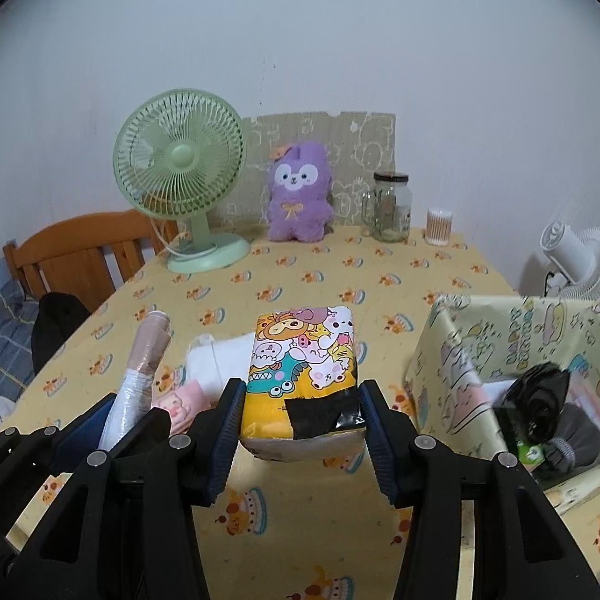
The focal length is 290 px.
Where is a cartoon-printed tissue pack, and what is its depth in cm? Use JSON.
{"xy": [303, 411], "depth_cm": 10.6}
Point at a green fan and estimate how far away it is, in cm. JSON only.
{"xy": [178, 158], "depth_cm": 34.5}
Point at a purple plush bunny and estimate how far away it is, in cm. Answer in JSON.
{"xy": [300, 210], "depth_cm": 54.7}
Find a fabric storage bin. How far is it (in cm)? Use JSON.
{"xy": [474, 341], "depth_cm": 19.6}
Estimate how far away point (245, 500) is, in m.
0.169
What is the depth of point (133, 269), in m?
0.745
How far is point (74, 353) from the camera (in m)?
0.313
